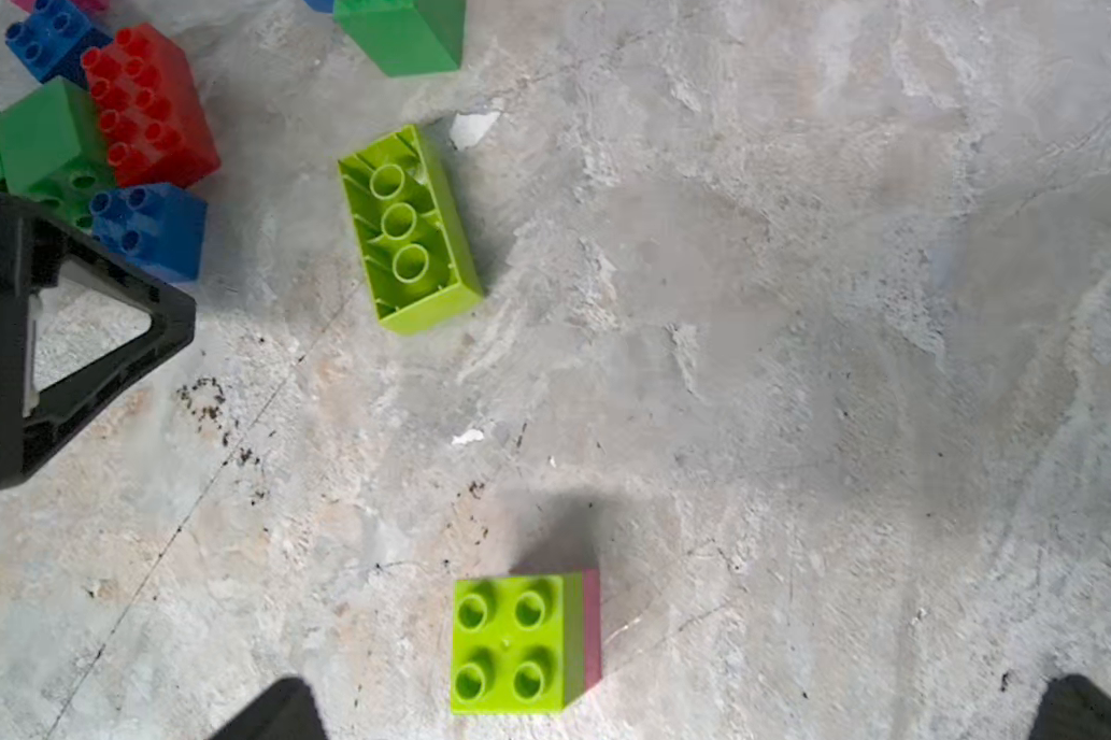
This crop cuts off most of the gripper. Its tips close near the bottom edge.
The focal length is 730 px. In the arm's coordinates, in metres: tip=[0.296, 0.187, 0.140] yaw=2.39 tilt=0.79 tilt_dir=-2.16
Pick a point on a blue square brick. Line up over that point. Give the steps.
Blue square brick: pixel (51, 41)
Going straight down, the gripper lands at: (735, 626)
Gap right in the picture ~ -0.290 m
Gap up in the picture ~ 0.214 m
Picture right, in the arm's axes = (cos(yaw), sin(yaw)) = (cos(2.39), sin(2.39)) = (-0.731, 0.683)
Picture up, in the arm's axes = (-sin(yaw), cos(yaw)) = (-0.683, -0.731)
Move = gap right * picture right + gap up * picture up = -0.290 * (-0.731, 0.683) + 0.214 * (-0.683, -0.731) = (0.066, -0.355) m
New position = tip + move = (0.296, 0.187) + (0.066, -0.355) = (0.362, -0.168) m
Distance to move = sqrt(0.066**2 + (-0.355)**2) = 0.361 m
Lined up before moving (within 0.02 m)? 0.361 >= 0.02, so no
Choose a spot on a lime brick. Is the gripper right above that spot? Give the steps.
Lime brick: pixel (423, 283)
Going straight down, the gripper lands at: (735, 626)
Gap right in the picture ~ -0.104 m
Gap up in the picture ~ 0.103 m
Picture right, in the arm's axes = (cos(yaw), sin(yaw)) = (cos(2.39), sin(2.39)) = (-0.731, 0.683)
Picture up, in the arm's axes = (-sin(yaw), cos(yaw)) = (-0.683, -0.731)
Move = gap right * picture right + gap up * picture up = -0.104 * (-0.731, 0.683) + 0.103 * (-0.683, -0.731) = (0.006, -0.146) m
New position = tip + move = (0.296, 0.187) + (0.006, -0.146) = (0.302, 0.041) m
Distance to move = sqrt(0.006**2 + (-0.146)**2) = 0.146 m
Lined up (within 0.02 m)? 0.146 >= 0.02, so no
